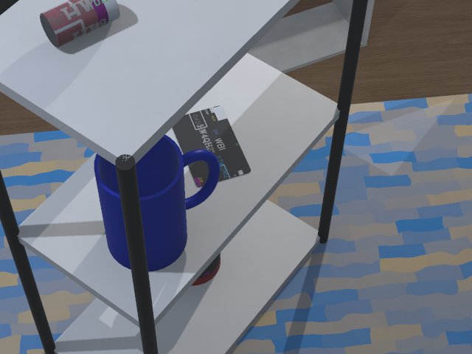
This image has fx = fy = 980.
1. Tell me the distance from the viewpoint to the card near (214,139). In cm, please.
94.4 cm
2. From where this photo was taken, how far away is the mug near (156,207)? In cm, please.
78.2 cm
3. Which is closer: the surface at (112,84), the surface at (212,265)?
The surface at (112,84)
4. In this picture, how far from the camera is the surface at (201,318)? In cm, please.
109.6 cm
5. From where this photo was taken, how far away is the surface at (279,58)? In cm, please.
246.4 cm
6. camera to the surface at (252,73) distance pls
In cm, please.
99.4 cm
